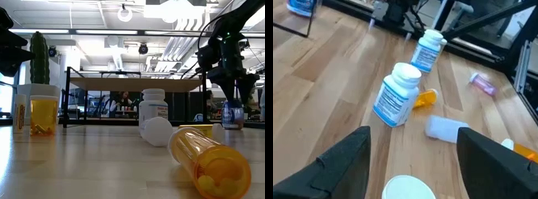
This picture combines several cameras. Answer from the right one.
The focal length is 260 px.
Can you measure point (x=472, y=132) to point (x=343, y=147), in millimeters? 49mm
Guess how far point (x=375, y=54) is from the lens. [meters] Its depth is about 0.567m.
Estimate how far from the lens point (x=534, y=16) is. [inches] 27.8in or so.
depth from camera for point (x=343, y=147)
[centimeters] It's 8.3cm away.
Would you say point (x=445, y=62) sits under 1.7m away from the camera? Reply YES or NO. YES
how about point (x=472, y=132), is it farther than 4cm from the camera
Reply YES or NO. YES
